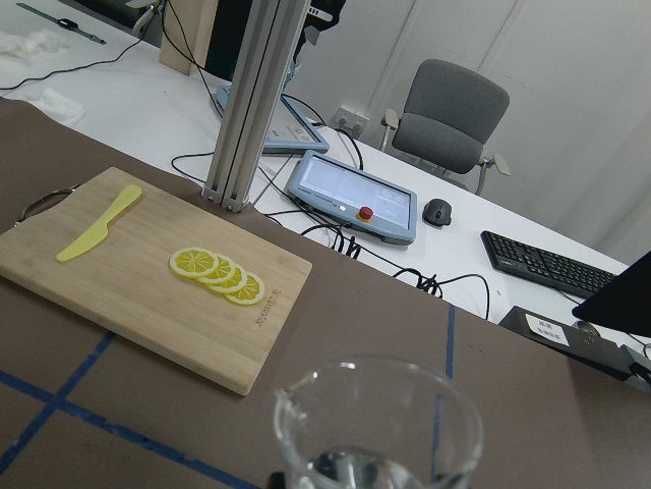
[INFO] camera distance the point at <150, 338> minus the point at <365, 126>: -2.1m
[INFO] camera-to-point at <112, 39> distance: 1.3m
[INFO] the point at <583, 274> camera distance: 1.2m
